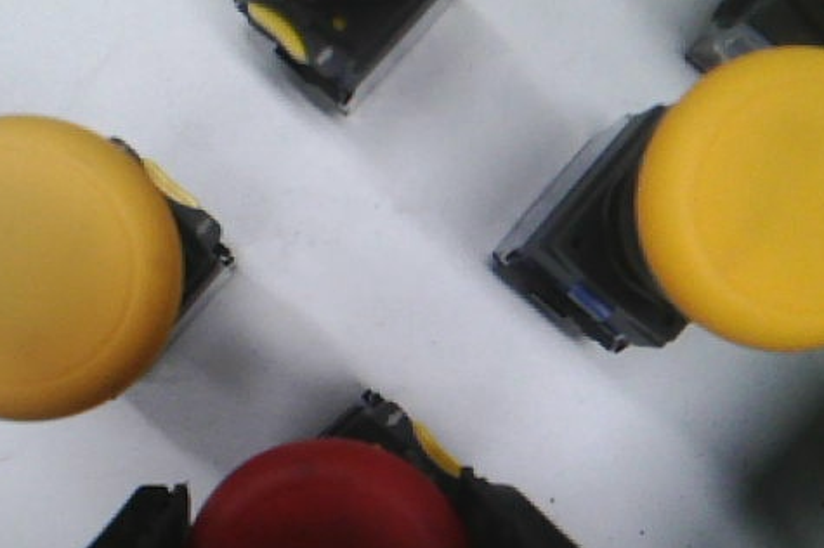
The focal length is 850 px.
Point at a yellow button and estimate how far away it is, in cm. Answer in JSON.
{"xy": [28, 264], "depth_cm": 10.4}
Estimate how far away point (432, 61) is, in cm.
17.9
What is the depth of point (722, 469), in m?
0.185
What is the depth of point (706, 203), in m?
0.106
